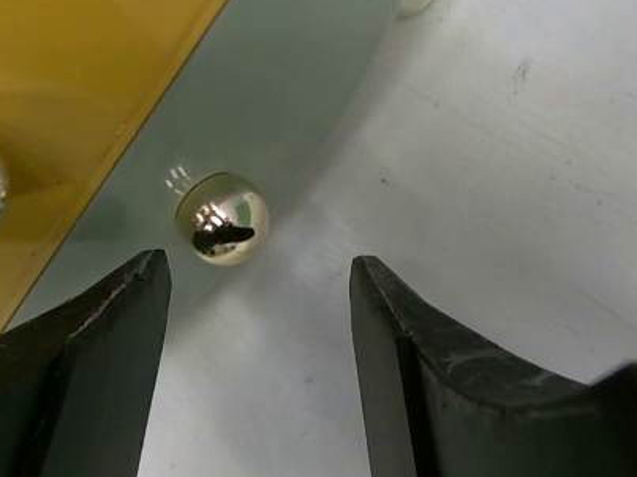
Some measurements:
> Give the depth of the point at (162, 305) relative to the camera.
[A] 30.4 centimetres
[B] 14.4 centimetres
B
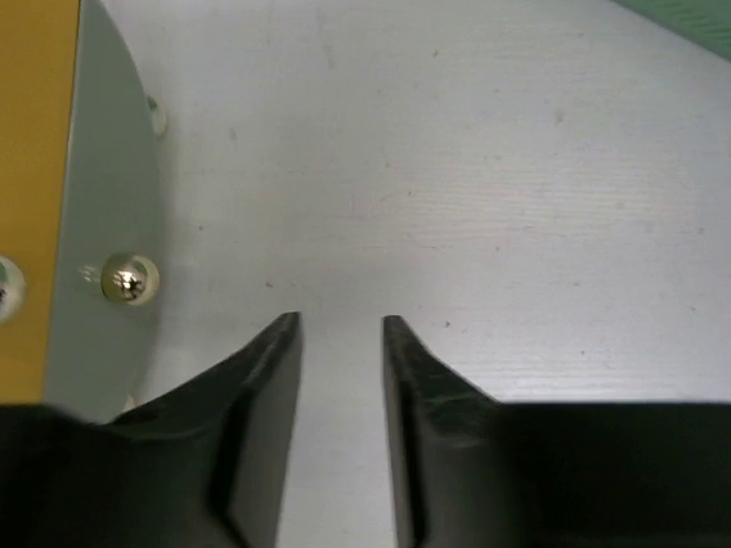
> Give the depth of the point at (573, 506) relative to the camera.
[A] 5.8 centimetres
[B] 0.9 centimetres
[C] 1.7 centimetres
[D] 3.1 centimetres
D
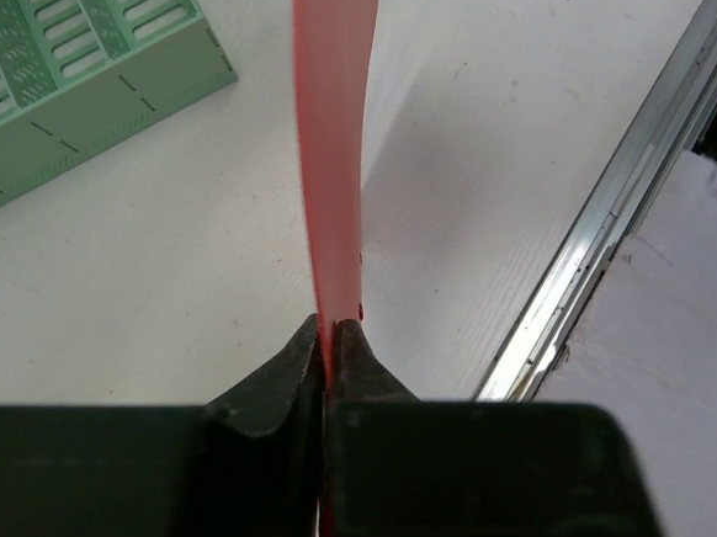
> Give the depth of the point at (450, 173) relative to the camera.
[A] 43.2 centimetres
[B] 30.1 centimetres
A
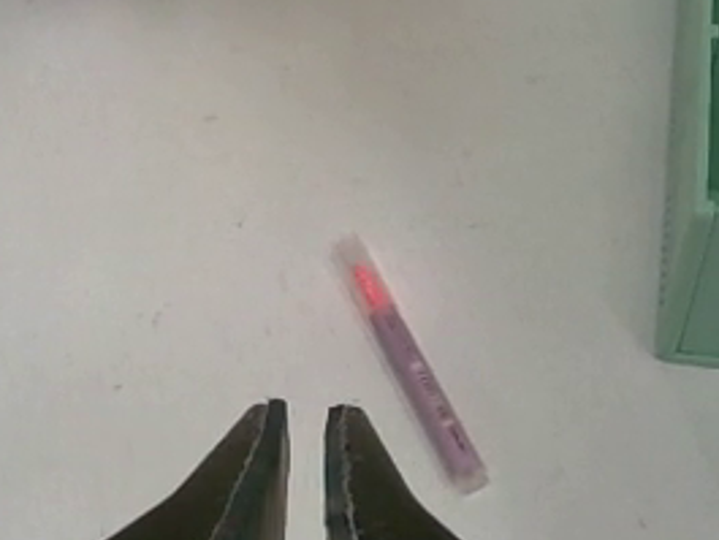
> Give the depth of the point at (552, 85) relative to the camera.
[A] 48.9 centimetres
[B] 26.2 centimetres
A
